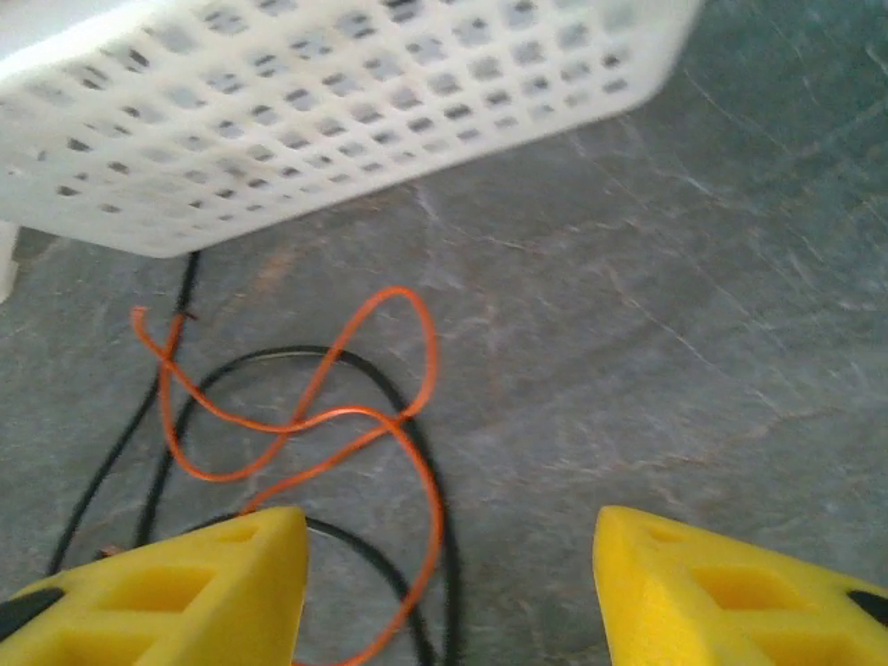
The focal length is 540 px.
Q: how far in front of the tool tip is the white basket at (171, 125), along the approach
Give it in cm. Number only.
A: 6.2
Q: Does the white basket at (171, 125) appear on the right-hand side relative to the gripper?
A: No
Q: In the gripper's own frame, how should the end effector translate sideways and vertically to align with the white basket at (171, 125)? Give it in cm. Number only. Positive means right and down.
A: -6.4, -6.0
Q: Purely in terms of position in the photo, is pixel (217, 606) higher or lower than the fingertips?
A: Lower
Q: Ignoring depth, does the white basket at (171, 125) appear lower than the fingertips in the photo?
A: No
